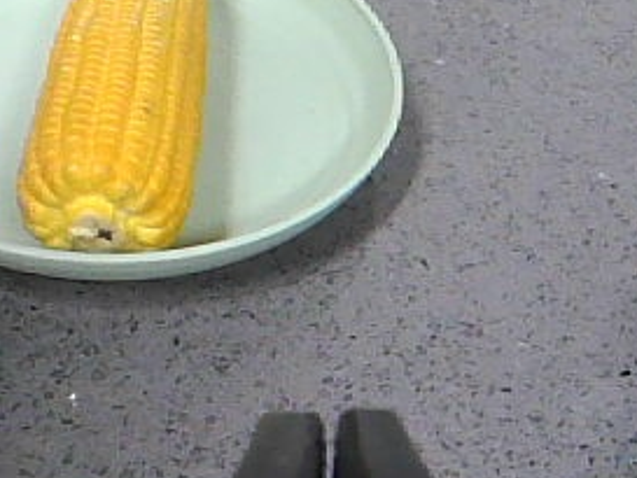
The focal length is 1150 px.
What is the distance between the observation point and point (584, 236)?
1.269ft

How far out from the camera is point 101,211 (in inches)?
12.80

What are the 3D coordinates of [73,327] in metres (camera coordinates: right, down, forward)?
(-0.070, 0.025, 0.336)

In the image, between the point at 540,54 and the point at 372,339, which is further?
the point at 540,54

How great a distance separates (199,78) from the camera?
0.374m

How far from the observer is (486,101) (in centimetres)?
43.7

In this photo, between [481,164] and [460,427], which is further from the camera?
[481,164]

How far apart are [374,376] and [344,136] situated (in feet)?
0.325

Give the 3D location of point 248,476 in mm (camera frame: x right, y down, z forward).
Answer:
(-6, 21, 101)

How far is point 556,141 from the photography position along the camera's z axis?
0.423 metres

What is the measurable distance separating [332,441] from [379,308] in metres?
0.081

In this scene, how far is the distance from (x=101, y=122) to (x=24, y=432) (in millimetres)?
88

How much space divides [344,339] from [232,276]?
4.2cm

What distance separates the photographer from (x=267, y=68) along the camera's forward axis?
0.420 meters

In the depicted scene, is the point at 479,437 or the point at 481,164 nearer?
the point at 479,437

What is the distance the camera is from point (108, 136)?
12.88 inches

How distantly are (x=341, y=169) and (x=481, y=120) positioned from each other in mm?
76

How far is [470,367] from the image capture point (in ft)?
1.124

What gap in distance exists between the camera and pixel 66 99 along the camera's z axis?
1.112 feet

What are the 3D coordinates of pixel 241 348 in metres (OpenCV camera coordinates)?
(-0.022, 0.032, 0.337)

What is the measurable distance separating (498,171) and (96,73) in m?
0.146
